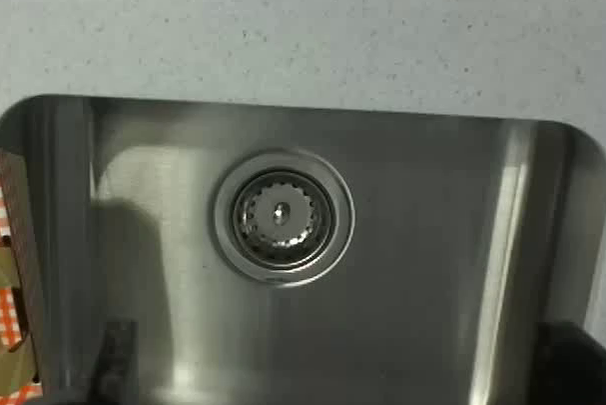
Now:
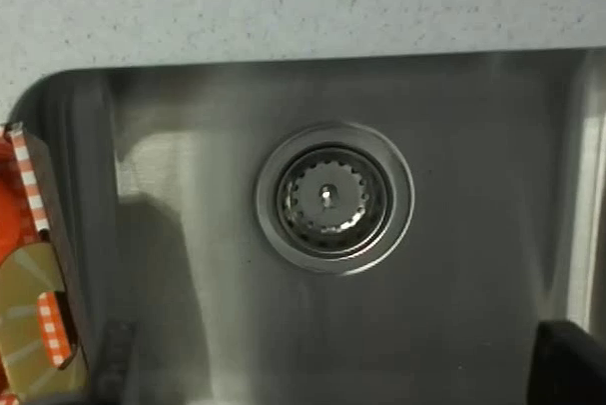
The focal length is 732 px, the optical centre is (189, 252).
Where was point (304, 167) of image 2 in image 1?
[261, 186]
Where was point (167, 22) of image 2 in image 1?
[132, 62]
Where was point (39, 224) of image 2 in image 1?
[2, 231]
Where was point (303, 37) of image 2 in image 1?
[246, 85]
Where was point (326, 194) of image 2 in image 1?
[279, 212]
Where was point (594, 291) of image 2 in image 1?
[502, 317]
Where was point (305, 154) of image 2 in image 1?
[262, 175]
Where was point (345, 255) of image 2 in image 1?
[291, 268]
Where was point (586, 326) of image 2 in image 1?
[494, 350]
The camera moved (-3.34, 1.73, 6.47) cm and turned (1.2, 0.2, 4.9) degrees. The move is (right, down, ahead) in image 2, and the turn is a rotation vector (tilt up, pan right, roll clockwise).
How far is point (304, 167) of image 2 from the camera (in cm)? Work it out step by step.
Match in image 1: (261, 186)
Lens distortion: small
Without the rotation = (261, 186) rotated by (-1.2, -0.2, -4.9) degrees = (253, 196)
Parallax in x = 253 - 304 = -51 px
Pixels from centre = 253 - 189 = 64 px
Depth = (focal length × move right - pixels from centre × move ahead) / parallax = (732 × (-3.34) - 64 × 6.47) / (-51) = (-2444.88 - 414.08) / (-51) = -2858.96 / (-51) = 56.1 cm
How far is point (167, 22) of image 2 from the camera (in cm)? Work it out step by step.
Match in image 1: (132, 62)
Lens distortion: small
Without the rotation = (132, 62) rotated by (-1.2, -0.2, -4.9) degrees = (114, 84)
Parallax in y = 84 - 22 = 62 px
Pixels from centre = 84 - 252 = -168 px
Depth = (focal length × move down - pixels from centre × move ahead) / parallax = (732 × 1.73 - (-168) × 6.47) / 62 = (1266.36 - (-1086.96)) / 62 = 2353.32 / 62 = 38.0 cm
